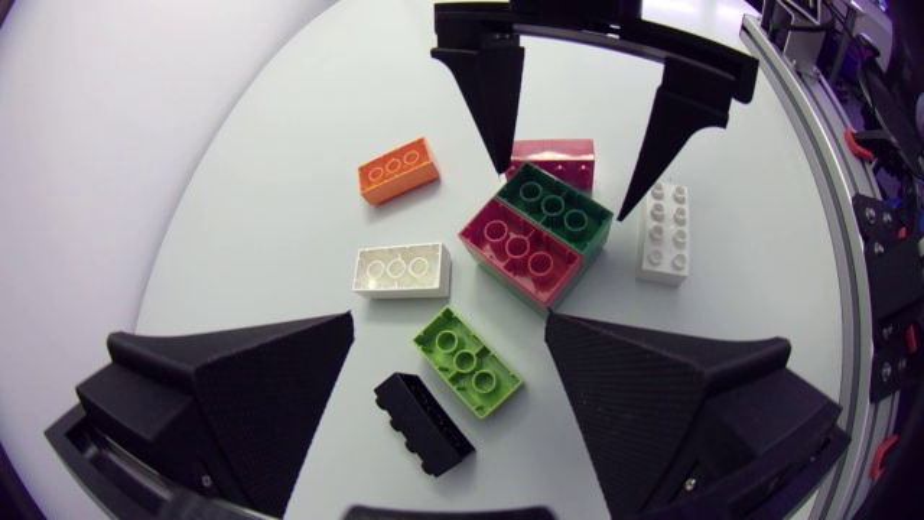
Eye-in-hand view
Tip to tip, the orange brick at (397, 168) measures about 6.5 centimetres.
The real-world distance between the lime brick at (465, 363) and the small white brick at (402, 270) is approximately 7.4 centimetres.
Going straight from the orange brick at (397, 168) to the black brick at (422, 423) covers 18.5 centimetres.
